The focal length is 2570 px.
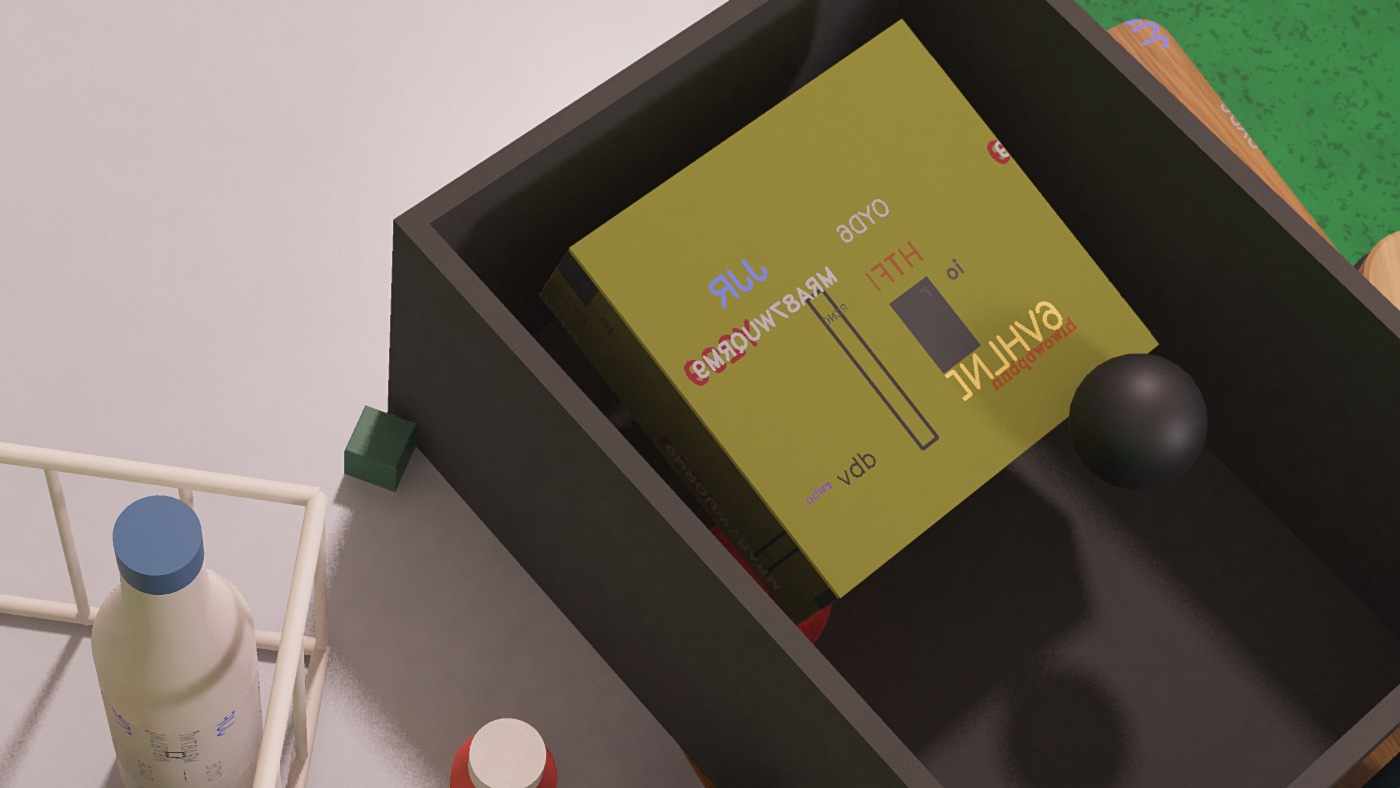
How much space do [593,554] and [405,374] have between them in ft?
0.413

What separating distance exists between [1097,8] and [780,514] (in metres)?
1.155

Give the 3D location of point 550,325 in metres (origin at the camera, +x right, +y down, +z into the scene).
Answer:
(-0.069, -0.032, 1.193)

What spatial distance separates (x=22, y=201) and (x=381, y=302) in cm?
17.3

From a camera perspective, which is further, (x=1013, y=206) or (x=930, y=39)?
(x=930, y=39)

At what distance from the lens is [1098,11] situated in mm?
2079

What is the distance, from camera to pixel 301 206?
1.210 meters

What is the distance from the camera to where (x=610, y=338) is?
3.438ft

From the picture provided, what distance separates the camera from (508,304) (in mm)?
1140

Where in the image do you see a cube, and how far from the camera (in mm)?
(380, 448), 1130 mm

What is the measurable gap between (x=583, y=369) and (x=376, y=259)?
112 mm

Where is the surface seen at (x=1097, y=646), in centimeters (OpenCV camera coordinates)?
(17.8, 11.3, 115.2)

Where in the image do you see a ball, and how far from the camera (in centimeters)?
(1137, 421), 102.4 centimeters

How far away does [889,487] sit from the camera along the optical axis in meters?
1.037

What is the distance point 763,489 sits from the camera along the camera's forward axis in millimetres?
1022

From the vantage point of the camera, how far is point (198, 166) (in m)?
1.213

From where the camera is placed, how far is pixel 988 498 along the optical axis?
3.869ft

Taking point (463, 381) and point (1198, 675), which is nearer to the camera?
point (463, 381)

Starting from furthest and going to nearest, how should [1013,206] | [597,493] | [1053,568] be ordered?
1. [1053,568]
2. [1013,206]
3. [597,493]
